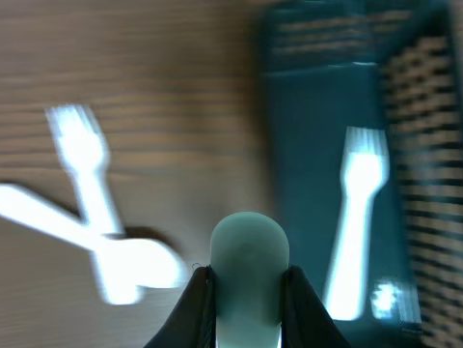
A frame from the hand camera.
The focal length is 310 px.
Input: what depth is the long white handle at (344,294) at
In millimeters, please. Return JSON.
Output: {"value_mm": 264}
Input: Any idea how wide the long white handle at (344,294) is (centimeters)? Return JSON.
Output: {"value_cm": 3}
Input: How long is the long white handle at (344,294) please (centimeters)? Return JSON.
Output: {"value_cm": 11}
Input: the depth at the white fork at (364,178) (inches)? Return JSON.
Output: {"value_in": 10}
